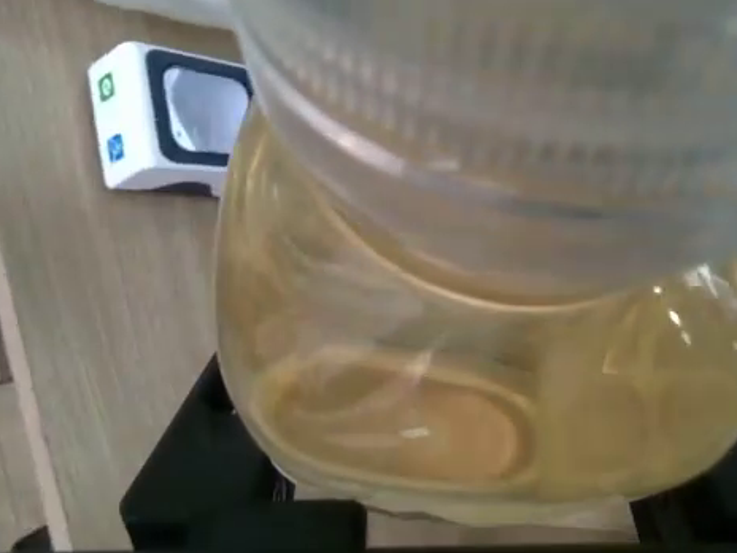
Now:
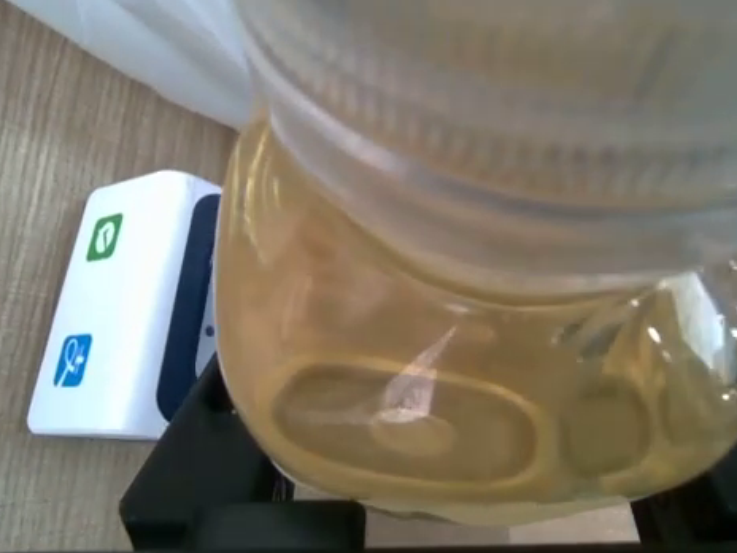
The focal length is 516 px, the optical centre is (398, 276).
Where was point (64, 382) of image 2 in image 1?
[102, 156]
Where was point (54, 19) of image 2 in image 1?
out of view
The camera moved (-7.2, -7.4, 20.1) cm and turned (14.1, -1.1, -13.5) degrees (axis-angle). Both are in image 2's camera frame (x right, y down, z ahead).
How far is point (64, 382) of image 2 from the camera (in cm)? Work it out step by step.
In image 1: (102, 156)
Lens distortion: small
Without the rotation = (102, 156) rotated by (-14.1, 1.1, 13.5) degrees = (146, 224)
Parallax in y = 224 - 382 = -158 px
Pixels from centre = 224 - 276 = -52 px
Depth = (focal length * move down - pixels from centre * move ahead) / parallax = (516 * (-7.4) - (-52) * 20.1) / (-158) = (-3818.4 - (-1045.2)) / (-158) = -2773.2 / (-158) = 17.6 cm
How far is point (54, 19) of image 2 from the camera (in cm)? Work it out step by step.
In image 1: out of view, so can't triangulate
Depth ~ 19.6 cm
